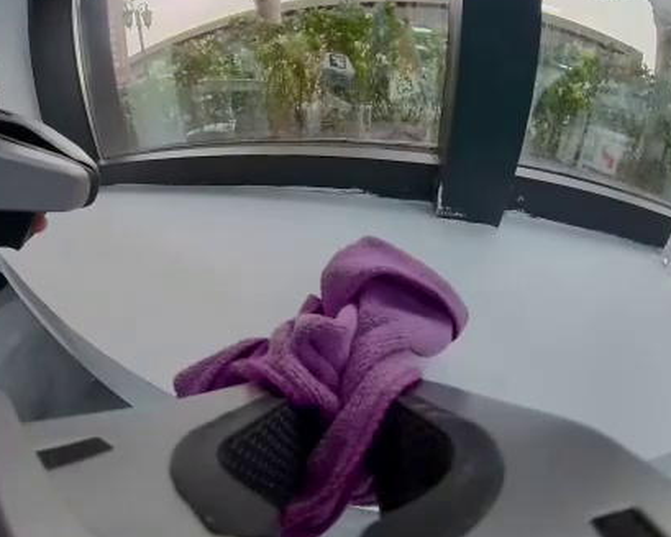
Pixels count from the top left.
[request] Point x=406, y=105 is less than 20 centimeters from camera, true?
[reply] nope
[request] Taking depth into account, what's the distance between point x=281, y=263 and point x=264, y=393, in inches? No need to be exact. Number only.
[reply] 6
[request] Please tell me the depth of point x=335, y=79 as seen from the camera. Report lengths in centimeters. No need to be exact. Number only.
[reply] 31
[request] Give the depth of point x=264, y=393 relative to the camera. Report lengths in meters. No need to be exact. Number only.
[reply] 0.08
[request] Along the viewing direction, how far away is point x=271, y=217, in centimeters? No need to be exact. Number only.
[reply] 28
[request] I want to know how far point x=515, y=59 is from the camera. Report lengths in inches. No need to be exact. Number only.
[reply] 5
